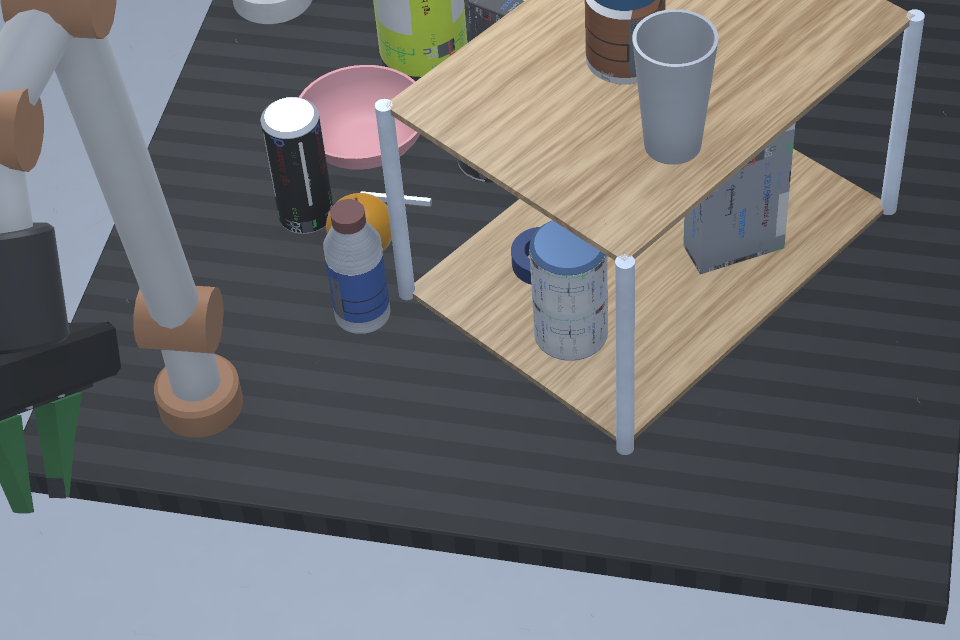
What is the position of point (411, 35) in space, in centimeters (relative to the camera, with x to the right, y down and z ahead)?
(-6.6, -27.4, 196.8)

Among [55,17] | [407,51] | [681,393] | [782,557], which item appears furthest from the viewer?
[407,51]

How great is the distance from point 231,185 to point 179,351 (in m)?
0.31

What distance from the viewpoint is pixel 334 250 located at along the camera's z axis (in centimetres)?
177.9

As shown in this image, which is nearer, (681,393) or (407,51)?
(681,393)

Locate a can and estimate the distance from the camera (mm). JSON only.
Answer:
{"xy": [297, 164], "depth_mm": 1859}

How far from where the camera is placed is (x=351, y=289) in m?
1.80

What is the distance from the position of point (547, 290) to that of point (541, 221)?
7.52 inches

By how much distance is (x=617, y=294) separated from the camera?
1592mm

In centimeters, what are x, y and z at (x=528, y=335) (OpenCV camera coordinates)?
(4.3, 1.4, 182.9)

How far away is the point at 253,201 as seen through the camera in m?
1.97

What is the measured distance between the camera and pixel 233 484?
1.75 metres

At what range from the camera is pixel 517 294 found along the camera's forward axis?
186.2 centimetres

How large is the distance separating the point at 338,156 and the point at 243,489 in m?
0.36

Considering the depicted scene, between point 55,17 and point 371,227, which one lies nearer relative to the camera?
point 55,17

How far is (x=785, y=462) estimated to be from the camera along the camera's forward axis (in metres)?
1.73

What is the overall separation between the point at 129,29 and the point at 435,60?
1.69 meters

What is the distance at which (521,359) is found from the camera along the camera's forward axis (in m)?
1.81
